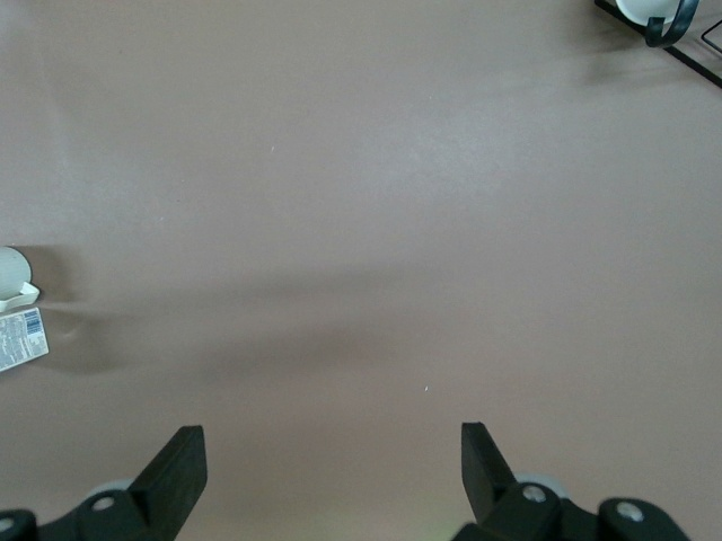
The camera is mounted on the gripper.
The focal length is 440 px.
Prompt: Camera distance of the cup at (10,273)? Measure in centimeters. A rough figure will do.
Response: About 59 cm.

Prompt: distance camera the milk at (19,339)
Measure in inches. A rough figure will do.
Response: Estimated at 24 in.

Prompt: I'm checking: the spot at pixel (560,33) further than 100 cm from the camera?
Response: No

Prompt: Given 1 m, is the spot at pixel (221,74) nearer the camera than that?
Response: Yes

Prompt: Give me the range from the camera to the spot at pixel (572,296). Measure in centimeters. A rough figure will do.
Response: It's roughly 59 cm from the lens.

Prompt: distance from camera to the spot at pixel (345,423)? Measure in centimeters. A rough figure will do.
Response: The depth is 64 cm.

